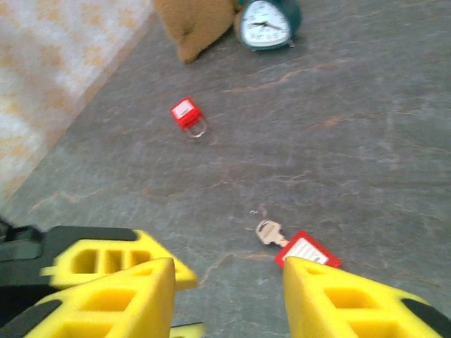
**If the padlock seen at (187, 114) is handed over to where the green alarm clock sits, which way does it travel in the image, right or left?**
right

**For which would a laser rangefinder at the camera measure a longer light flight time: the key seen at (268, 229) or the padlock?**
the padlock

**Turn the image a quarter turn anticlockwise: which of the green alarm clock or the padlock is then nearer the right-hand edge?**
the padlock

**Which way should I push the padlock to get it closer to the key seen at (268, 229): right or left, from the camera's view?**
right

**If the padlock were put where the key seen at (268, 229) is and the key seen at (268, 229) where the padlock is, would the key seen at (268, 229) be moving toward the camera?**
no

